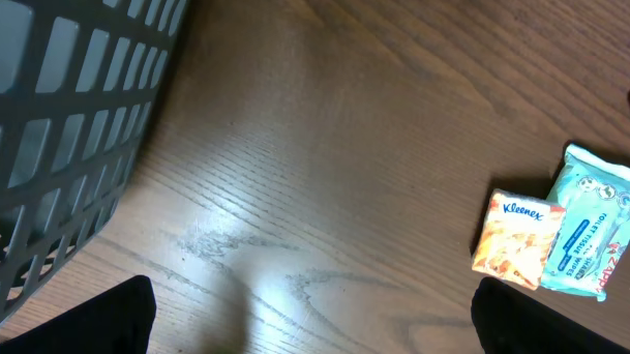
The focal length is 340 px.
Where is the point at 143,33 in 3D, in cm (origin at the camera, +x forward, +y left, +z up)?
(17.2, 8.9, 7.5)

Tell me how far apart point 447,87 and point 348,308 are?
8.84 inches

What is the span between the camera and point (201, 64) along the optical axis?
272 mm

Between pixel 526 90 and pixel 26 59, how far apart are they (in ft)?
1.087

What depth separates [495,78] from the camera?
0.936ft

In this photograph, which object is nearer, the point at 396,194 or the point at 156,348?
the point at 396,194

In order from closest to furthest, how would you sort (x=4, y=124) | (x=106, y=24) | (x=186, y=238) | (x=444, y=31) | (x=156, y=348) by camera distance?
(x=4, y=124) < (x=106, y=24) < (x=444, y=31) < (x=186, y=238) < (x=156, y=348)

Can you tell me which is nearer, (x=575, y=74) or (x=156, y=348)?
(x=575, y=74)

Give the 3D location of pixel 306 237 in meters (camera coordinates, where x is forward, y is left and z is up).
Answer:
(0.310, 0.008, -0.056)

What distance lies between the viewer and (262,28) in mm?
268

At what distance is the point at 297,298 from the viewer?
324mm

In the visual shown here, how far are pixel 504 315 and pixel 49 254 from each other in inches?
8.14

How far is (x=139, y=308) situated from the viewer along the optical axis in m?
0.090

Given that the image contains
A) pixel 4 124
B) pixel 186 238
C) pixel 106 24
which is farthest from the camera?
pixel 186 238

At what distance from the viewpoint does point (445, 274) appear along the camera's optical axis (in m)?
0.325

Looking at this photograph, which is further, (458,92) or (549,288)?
(549,288)

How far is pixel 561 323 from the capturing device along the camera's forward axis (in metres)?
0.067

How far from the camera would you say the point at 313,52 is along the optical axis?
274 mm

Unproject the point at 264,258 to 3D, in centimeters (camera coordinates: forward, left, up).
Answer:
(31.3, 4.7, -7.6)

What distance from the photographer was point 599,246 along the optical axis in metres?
0.293

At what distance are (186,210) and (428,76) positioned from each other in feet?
0.788

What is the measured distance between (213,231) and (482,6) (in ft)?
0.976

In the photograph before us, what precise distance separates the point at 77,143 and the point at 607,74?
0.393m
